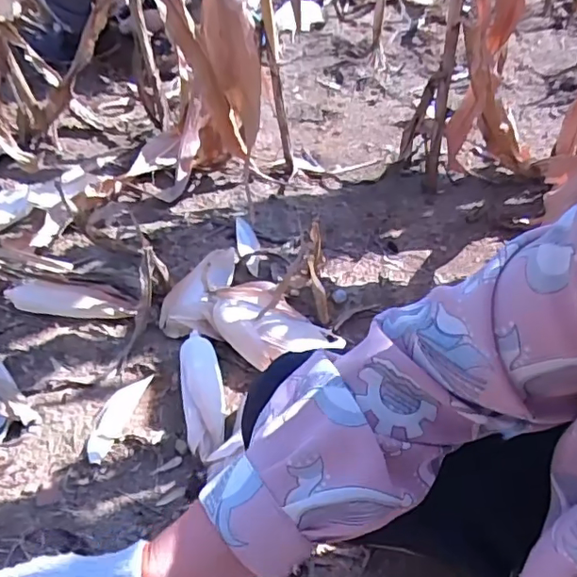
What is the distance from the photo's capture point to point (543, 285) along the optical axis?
0.275 meters

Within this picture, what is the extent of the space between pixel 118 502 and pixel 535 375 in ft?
2.180

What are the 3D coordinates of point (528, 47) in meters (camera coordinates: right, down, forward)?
(0.683, -0.683, 1.596)

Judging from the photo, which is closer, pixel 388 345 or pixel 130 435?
pixel 388 345

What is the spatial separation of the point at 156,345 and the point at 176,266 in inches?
7.45

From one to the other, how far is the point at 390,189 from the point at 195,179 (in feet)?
1.416

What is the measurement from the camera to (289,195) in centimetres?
122.6

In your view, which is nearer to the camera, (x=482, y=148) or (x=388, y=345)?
(x=388, y=345)

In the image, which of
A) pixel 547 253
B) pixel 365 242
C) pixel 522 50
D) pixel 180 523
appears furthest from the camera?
pixel 522 50

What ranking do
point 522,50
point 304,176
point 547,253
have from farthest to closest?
point 522,50 > point 304,176 > point 547,253

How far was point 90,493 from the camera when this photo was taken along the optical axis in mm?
796

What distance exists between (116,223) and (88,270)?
0.119 meters

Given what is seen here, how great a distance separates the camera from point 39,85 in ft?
4.471

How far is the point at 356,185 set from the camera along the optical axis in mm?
1246

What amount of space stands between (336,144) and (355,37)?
470 millimetres

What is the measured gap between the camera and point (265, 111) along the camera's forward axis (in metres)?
1.414

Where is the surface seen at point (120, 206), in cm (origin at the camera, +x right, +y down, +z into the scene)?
(-35.2, -16.9, 122.7)

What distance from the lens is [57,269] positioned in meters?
1.041

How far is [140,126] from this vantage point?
1381mm

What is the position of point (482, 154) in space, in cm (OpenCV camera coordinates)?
(45.5, -31.4, 130.8)

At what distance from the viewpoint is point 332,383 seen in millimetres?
345

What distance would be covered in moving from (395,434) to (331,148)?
107.8 centimetres

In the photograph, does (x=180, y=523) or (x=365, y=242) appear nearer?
(x=180, y=523)
